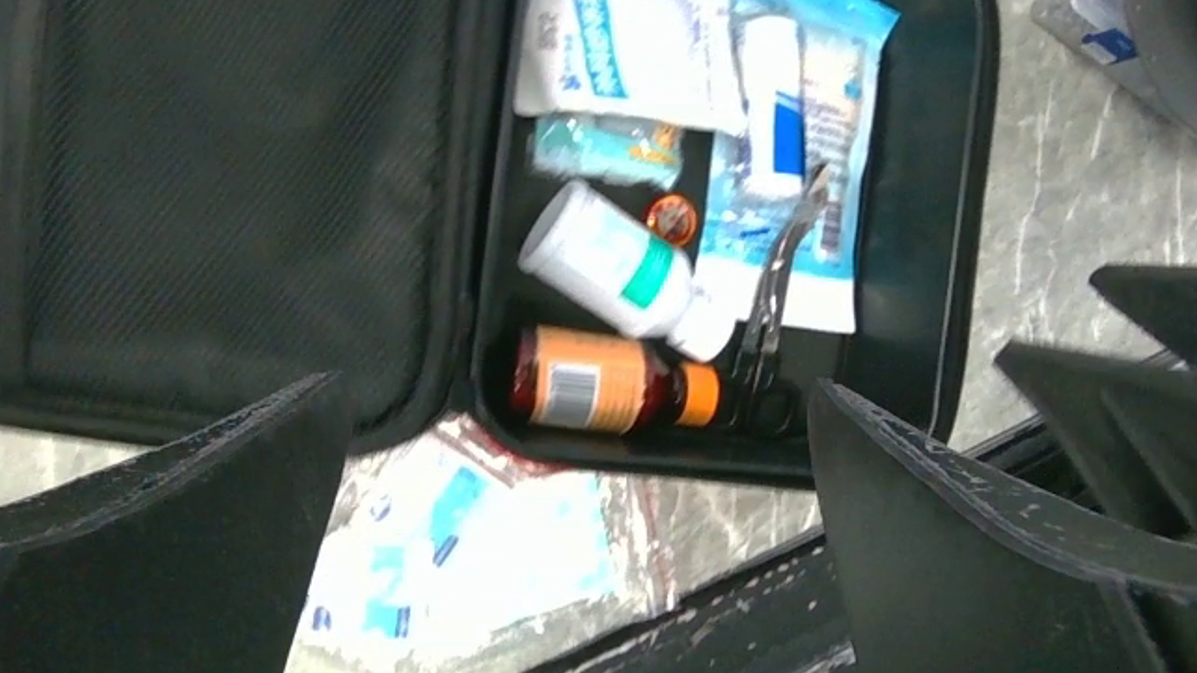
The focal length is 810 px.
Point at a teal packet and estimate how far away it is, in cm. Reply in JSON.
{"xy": [614, 148], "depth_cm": 37.6}
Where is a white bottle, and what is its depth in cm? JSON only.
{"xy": [591, 250], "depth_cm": 34.4}
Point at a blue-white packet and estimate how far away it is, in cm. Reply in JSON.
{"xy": [845, 21], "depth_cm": 41.9}
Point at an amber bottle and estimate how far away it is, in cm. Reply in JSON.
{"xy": [597, 381], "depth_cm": 34.6}
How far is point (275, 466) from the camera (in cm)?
11.7
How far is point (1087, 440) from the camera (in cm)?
26.9
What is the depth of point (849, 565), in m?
0.125
